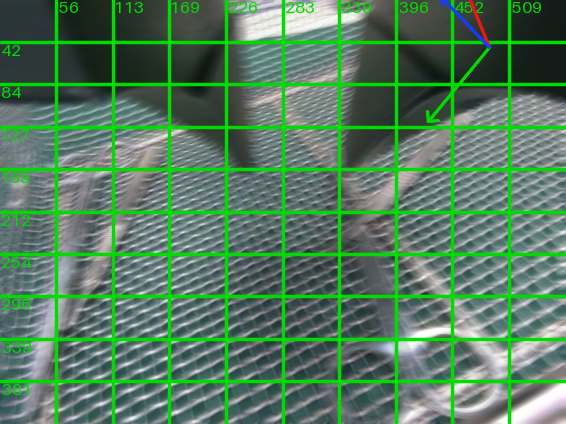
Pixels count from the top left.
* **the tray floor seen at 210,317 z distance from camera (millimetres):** 142
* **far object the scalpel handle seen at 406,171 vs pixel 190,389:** scalpel handle seen at 406,171
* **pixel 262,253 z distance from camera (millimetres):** 160
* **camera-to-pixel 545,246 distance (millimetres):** 140
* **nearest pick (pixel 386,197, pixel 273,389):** pixel 273,389
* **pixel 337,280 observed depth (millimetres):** 144
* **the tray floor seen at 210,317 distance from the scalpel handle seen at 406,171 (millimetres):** 117
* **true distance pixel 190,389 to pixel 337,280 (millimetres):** 69
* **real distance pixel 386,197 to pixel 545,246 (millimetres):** 66
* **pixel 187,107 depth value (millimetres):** 77
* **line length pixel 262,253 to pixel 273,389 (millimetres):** 59
